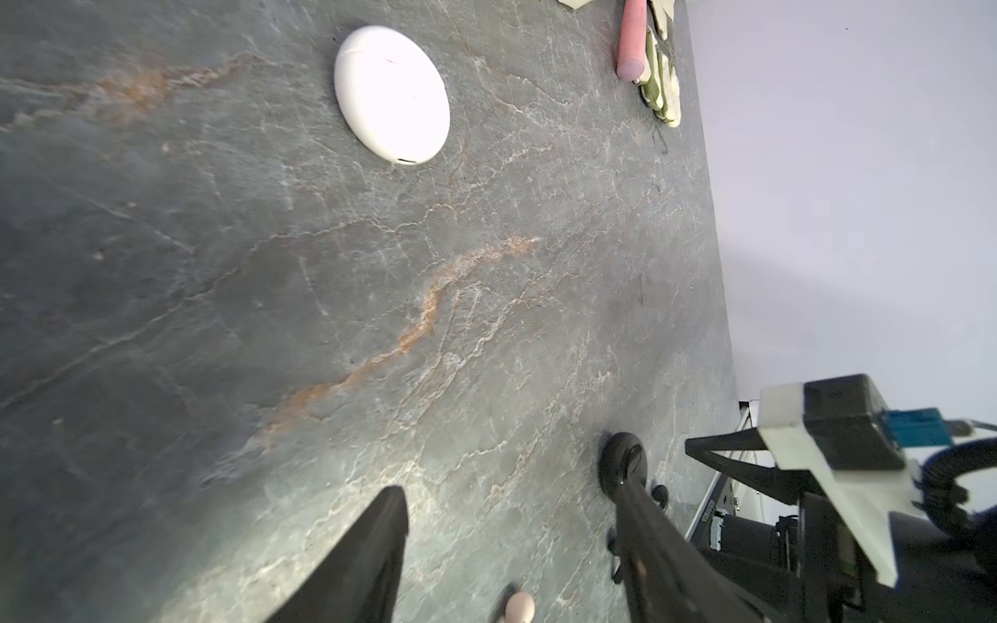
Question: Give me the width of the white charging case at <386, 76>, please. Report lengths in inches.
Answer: Approx. 1.8in.

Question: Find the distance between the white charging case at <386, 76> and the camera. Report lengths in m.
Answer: Approx. 0.137m.

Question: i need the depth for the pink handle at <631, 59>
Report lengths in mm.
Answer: Approx. 333mm.

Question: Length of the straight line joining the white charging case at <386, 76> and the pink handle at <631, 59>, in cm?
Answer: Approx. 29.2cm.

